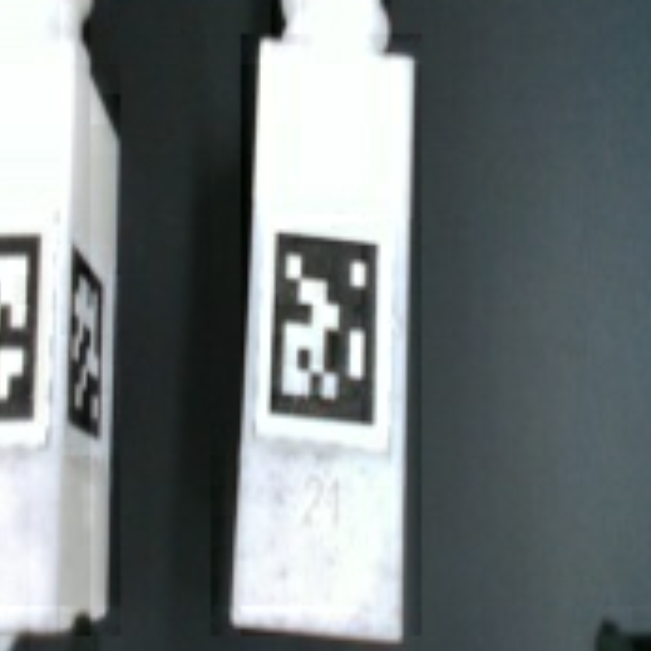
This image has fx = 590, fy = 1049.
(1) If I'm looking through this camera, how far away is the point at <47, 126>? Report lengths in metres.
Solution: 0.112
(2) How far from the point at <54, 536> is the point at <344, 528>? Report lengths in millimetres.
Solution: 51
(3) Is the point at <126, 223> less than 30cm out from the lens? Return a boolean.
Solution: true
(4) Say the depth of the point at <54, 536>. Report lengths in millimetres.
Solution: 103
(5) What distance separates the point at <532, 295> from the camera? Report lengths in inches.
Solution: 5.8
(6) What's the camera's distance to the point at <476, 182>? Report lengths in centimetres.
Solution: 14.9
